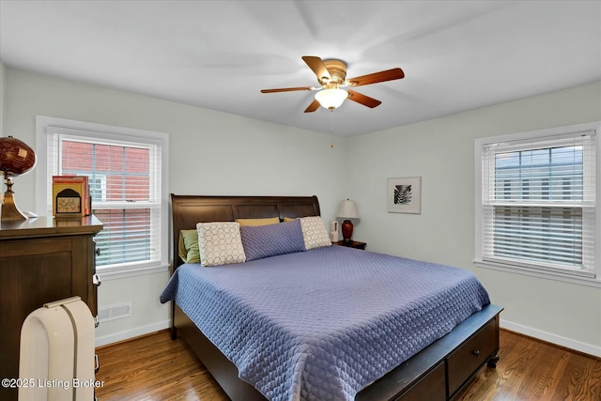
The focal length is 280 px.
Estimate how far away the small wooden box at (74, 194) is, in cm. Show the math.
Edges: (71, 175), (71, 217)
Actual span: about 23.2 cm
Span in the image = 217 - 175 = 42 px
Distance from the camera = focal length * actual span / span in the image = 280 * 23.2 / 42 = 154.7 cm
